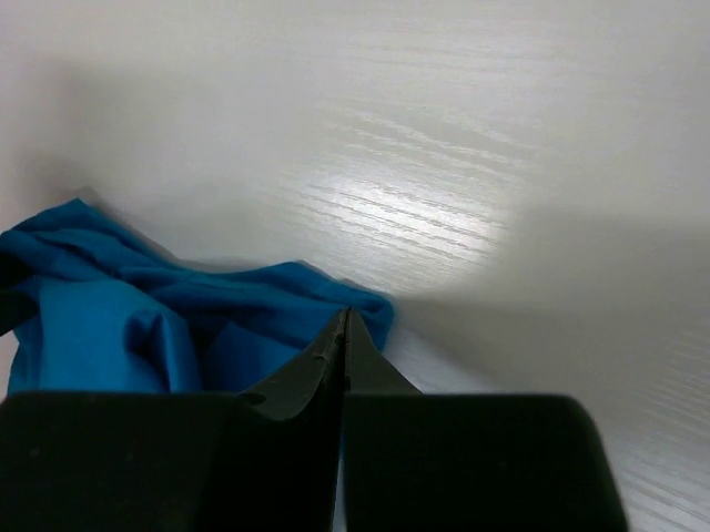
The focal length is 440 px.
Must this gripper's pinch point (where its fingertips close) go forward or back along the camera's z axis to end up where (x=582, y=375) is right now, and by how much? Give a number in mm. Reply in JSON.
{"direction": "back", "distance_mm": 20}

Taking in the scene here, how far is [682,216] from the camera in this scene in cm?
11.3

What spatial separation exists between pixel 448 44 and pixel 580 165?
0.178 ft

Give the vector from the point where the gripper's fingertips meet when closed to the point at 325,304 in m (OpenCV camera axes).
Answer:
(-0.009, -0.004, 0.011)

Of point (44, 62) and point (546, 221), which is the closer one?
point (546, 221)

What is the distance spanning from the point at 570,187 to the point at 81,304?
0.615ft

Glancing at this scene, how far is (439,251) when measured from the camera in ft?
0.472

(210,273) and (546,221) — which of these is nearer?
(546,221)

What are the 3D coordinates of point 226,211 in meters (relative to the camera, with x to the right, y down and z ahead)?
(-0.058, -0.022, 0.182)

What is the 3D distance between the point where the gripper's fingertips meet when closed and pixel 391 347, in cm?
2.0

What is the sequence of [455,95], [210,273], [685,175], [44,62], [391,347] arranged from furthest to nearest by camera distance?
[44,62] → [210,273] → [391,347] → [455,95] → [685,175]

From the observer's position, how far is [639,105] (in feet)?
0.374

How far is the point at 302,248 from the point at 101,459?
0.454 ft

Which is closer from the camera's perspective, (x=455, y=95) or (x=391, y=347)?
(x=455, y=95)

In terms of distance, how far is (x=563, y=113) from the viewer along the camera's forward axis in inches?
4.81

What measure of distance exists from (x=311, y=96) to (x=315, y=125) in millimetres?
10

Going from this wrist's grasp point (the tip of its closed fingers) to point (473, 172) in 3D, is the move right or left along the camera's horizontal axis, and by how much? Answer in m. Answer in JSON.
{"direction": "right", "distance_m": 0.040}

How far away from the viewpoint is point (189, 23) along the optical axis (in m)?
0.178

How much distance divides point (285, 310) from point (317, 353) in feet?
0.218

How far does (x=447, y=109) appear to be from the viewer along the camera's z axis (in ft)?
0.448

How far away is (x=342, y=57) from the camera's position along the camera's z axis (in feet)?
0.492

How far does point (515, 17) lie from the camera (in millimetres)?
124

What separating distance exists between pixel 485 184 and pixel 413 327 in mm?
54

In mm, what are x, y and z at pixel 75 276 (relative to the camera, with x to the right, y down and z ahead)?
(-136, 6, 203)

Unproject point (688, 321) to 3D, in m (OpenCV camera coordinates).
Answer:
(0.087, 0.016, 0.116)

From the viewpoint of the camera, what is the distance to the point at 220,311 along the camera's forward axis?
0.181 metres

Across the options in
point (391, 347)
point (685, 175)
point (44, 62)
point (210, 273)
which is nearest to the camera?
point (685, 175)
